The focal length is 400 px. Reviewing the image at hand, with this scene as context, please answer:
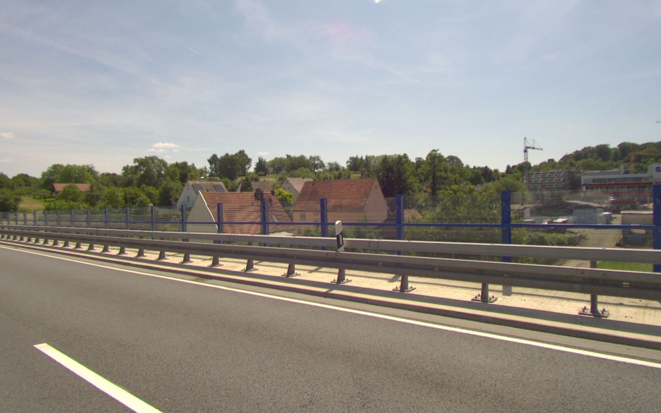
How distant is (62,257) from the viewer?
14140 mm

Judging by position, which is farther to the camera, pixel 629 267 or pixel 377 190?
pixel 377 190

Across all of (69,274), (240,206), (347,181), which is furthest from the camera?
(347,181)

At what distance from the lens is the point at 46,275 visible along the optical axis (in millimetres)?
9773

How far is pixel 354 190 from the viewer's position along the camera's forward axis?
228 feet

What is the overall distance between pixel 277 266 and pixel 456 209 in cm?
3006

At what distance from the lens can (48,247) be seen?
17.5 metres

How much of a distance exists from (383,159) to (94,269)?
237ft

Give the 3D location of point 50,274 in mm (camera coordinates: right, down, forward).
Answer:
(-7247, 1718, 9976)

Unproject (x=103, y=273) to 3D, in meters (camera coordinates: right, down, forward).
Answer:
(-5.86, 1.69, 10.05)

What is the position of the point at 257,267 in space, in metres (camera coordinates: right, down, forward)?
(-1.76, 1.42, 9.61)

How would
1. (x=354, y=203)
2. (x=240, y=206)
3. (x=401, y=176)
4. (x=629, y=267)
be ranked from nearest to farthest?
(x=629, y=267), (x=240, y=206), (x=354, y=203), (x=401, y=176)

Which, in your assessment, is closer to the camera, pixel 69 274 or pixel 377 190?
pixel 69 274

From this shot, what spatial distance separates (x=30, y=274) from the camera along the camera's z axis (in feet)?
32.2

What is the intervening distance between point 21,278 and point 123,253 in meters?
4.16

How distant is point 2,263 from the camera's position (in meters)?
12.6

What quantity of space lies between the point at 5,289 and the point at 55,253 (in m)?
8.40

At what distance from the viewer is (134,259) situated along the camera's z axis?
483 inches

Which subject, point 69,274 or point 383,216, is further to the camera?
point 383,216

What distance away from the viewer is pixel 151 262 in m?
11.5

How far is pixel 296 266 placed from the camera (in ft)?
31.0

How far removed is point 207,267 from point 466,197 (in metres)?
33.8

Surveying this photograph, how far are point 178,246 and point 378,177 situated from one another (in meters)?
71.7
